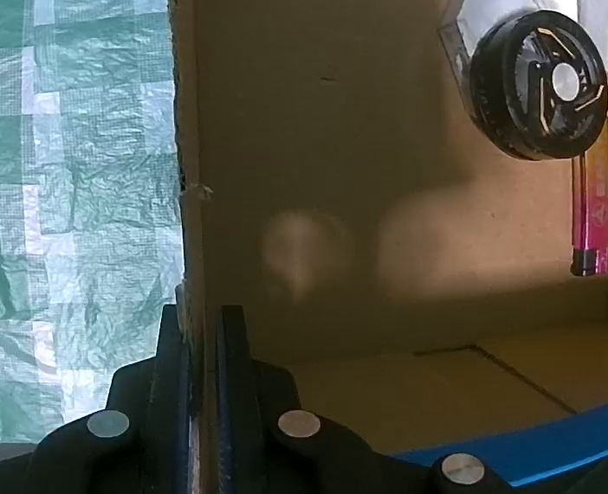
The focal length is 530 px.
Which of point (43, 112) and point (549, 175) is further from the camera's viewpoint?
point (549, 175)

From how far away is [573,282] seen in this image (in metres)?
0.254

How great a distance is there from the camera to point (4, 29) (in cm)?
18.5

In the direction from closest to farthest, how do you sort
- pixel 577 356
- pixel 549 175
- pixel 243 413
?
pixel 243 413 → pixel 577 356 → pixel 549 175

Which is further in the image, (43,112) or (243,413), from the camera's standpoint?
(43,112)

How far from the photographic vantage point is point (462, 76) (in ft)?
0.694

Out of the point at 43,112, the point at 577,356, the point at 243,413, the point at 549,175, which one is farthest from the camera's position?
the point at 549,175

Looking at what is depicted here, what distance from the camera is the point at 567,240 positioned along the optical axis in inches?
9.83

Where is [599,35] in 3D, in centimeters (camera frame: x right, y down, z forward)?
(13.8, -8.7, 19.9)

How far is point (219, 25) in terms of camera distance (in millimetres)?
201

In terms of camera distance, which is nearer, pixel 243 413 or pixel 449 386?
pixel 243 413

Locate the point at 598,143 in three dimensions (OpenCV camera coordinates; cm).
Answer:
(15.4, -4.7, 24.0)

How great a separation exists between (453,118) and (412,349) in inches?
4.12

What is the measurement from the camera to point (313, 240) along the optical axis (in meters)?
0.222

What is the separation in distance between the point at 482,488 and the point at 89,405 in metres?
0.191

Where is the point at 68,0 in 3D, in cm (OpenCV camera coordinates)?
(-9.6, -10.3, 18.9)

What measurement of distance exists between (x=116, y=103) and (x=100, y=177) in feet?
0.103

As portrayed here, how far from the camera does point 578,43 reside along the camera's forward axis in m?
0.185

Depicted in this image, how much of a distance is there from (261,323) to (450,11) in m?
0.157

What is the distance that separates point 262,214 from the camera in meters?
0.215

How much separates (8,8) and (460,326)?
24.8cm

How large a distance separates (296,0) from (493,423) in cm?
18.1

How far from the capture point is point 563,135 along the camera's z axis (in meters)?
0.186
